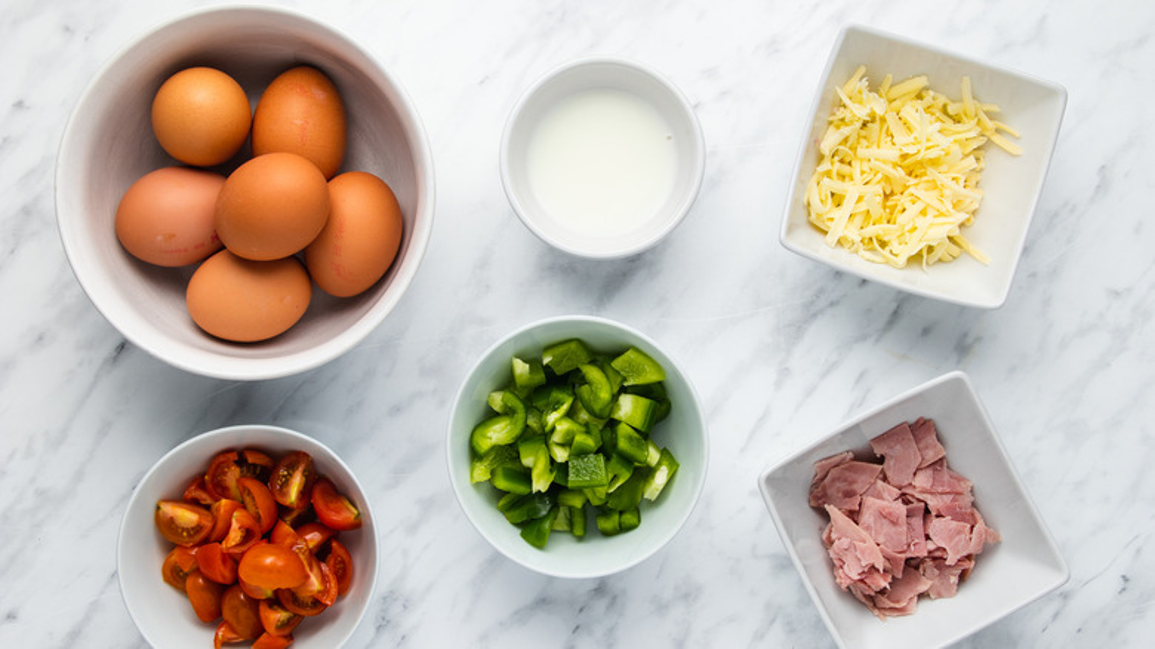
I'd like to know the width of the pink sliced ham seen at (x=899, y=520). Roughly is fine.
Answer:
approximately 3 inches
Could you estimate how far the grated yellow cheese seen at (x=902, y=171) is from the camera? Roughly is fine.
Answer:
approximately 25 inches
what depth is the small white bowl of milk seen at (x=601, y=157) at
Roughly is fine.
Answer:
approximately 25 inches
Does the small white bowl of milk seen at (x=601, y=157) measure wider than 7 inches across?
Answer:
no
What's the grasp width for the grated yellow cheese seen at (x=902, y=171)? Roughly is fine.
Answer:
approximately 4 inches
